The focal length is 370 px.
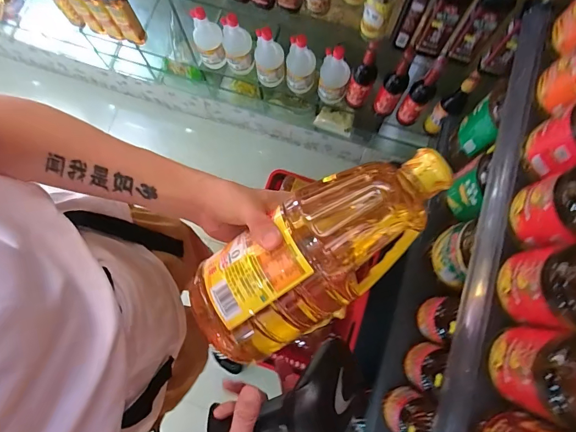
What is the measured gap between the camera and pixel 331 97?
119.8 cm

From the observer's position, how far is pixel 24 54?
174.2 cm

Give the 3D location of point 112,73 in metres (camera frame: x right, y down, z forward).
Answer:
(-0.755, -0.615, 1.590)

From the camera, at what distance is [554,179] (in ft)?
1.603

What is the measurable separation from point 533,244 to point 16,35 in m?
1.959

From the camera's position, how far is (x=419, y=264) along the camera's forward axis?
952 mm

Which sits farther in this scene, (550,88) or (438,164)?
(550,88)

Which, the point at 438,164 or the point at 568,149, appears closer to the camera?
the point at 438,164

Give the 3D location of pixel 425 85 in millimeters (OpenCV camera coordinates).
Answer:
(383, -363, 1026)

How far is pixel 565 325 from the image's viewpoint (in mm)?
456

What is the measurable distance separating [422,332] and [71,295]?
764 mm

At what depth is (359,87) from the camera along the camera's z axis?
3.629ft

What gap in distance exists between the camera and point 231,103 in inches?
60.53

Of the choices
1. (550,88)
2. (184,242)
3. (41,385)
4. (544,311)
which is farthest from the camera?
(184,242)

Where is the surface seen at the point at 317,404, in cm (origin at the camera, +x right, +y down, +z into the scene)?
(2.7, 17.4, 34.1)

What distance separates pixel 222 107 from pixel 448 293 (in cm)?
117.0

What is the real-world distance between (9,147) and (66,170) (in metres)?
0.051

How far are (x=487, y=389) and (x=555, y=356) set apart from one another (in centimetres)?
11.9

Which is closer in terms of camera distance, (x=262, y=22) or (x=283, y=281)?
(x=283, y=281)

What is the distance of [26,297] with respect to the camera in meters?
0.270

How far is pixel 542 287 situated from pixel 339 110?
97.4 centimetres

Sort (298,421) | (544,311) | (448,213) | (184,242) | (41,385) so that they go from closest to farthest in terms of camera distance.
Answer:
(41,385)
(298,421)
(544,311)
(184,242)
(448,213)

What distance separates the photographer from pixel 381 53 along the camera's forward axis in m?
0.951
